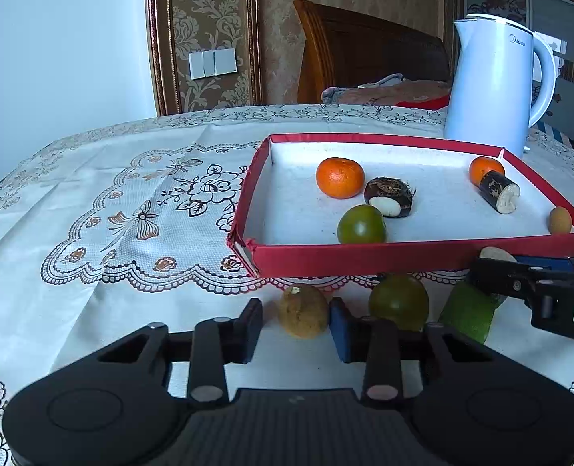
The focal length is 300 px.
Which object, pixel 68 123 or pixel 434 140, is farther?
pixel 68 123

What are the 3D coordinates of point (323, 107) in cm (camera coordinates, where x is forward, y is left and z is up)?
(59.1, -7.5, 26.5)

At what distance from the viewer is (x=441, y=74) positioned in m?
1.972

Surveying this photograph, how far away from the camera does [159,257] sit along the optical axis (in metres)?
0.216

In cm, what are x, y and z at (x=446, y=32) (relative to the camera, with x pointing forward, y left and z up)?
(200.2, -145.5, 185.2)

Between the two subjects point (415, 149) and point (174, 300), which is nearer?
point (174, 300)

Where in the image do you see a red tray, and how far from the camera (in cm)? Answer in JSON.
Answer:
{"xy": [378, 254], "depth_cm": 17.3}

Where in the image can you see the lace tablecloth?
(138, 216)

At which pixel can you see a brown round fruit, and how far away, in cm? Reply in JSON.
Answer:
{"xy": [303, 316], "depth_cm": 14.3}

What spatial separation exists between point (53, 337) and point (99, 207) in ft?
0.568

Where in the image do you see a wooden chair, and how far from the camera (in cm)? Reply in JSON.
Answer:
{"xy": [358, 47], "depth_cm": 121.1}

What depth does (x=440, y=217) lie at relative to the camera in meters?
0.244

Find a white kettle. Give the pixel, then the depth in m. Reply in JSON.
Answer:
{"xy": [494, 87], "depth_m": 0.326}

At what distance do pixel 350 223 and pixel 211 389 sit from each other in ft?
0.500

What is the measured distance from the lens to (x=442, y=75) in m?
1.995

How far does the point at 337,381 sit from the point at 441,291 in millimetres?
94

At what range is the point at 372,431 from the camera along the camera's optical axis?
4.7 centimetres

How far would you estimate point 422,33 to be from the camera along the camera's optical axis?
5.621 feet

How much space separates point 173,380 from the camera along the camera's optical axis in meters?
0.131

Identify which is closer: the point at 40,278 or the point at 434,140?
the point at 40,278

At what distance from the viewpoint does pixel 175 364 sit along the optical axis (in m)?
0.138

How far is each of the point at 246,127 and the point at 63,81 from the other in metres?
0.680

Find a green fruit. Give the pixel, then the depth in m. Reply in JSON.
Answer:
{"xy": [362, 226], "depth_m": 0.191}
